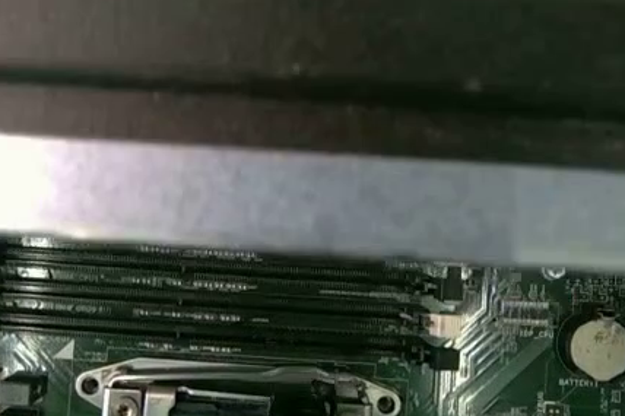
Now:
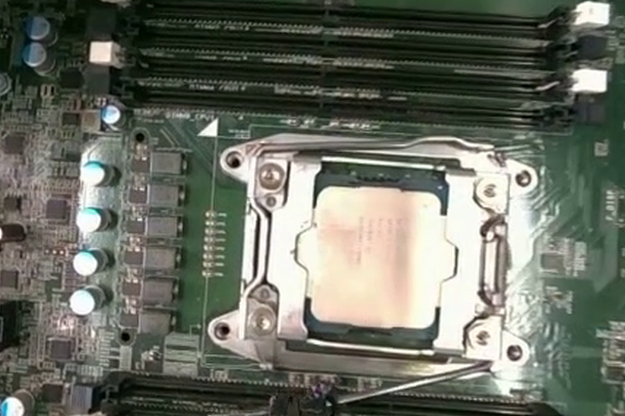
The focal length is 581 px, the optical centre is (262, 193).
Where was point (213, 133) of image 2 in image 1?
[69, 355]
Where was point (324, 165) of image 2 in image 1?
[180, 398]
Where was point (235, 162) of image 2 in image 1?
[92, 386]
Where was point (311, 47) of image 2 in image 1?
[169, 270]
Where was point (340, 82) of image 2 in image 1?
[200, 306]
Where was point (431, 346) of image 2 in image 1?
out of view
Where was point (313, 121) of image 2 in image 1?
[171, 346]
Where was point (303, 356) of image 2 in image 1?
out of view
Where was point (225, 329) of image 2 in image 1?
out of view
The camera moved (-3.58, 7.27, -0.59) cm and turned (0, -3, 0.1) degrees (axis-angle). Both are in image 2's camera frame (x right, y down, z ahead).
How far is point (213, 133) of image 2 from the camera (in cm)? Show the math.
Same point in image 1: (69, 355)
Lens distortion: small
Without the rotation = (69, 355) rotated by (0, 3, -0.1) degrees = (103, 353)
Disparity in y = 353 - 133 = 220 px
Pixels from centre = 353 - 193 = 160 px
Depth = (focal length * move down - pixels from centre * move ahead) / disparity = (581 * 7.27 - 160 * (-0.59)) / 220 = (4223.87 - (-94.4)) / 220 = 4318.27 / 220 = 19.6 cm
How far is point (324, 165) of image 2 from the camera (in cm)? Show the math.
Same point in image 1: (180, 398)
Lens distortion: small
Without the rotation = (180, 398) rotated by (0, 3, -0.1) degrees = (211, 397)
Disparity in y = 397 - 165 = 232 px
Pixels from centre = 397 - 193 = 204 px
Depth = (focal length * move down - pixels from centre * move ahead) / disparity = (581 * 7.27 - 204 * (-0.59)) / 232 = (4223.87 - (-120.36)) / 232 = 4344.23 / 232 = 18.7 cm
